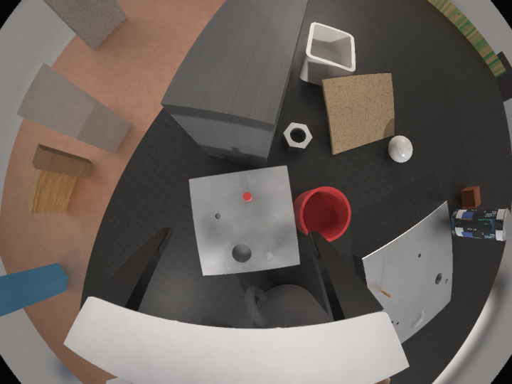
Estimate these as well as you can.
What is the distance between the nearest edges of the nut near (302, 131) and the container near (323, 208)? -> roughly 50 mm
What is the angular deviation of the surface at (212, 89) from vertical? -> roughly 90 degrees
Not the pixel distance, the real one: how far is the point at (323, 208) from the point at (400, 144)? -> roughly 145 mm
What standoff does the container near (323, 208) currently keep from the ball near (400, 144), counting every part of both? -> roughly 116 mm
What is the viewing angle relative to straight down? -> roughly 4 degrees
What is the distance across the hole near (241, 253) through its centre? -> roughly 18 mm
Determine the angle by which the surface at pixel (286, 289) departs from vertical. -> roughly 5 degrees
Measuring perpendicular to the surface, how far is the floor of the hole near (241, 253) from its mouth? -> roughly 22 mm
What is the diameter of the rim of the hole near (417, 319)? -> roughly 37 mm
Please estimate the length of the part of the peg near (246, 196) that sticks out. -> roughly 22 mm
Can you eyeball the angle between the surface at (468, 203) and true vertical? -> roughly 0 degrees
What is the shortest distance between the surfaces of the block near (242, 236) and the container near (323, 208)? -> roughly 8 mm
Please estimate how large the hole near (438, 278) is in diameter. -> roughly 22 mm
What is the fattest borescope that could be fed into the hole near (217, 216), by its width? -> roughly 5 mm
